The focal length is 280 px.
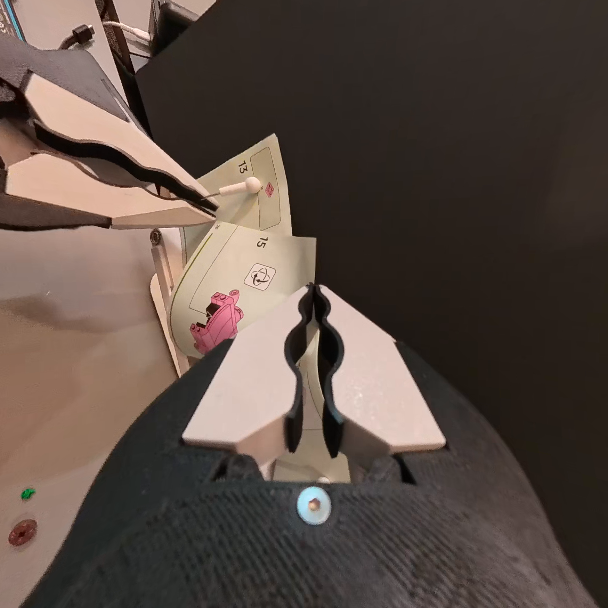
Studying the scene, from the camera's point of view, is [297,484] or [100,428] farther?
[100,428]

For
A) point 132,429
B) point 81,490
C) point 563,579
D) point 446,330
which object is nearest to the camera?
point 563,579

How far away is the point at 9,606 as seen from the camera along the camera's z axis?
23.8 cm

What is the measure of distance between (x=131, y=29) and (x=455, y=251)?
0.494 meters

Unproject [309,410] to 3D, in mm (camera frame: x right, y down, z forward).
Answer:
(4, 69, 179)

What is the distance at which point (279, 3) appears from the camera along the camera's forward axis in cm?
16.6

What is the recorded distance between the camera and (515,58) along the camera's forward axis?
0.373 feet

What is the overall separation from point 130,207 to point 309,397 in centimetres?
15.5

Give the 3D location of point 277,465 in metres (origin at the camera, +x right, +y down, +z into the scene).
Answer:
(-0.019, 0.117, 0.199)

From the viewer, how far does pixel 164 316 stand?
341mm

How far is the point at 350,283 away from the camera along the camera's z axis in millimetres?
159

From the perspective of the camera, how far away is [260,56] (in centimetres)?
17.6

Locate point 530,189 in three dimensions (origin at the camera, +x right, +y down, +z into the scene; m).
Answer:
(0.095, -0.047, 0.114)

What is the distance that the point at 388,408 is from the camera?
7.0 cm

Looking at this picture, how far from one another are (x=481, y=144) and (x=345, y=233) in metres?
0.072

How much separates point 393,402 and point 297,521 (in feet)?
0.121

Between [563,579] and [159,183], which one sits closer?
[563,579]

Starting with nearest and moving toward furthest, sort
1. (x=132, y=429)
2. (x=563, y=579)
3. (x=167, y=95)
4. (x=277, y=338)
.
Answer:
(x=563, y=579) < (x=132, y=429) < (x=277, y=338) < (x=167, y=95)

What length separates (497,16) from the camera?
0.380ft

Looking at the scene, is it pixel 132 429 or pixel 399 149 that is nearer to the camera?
pixel 132 429

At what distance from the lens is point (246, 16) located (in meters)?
0.177

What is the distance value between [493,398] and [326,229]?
0.400 ft

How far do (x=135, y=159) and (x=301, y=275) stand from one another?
4.62 inches
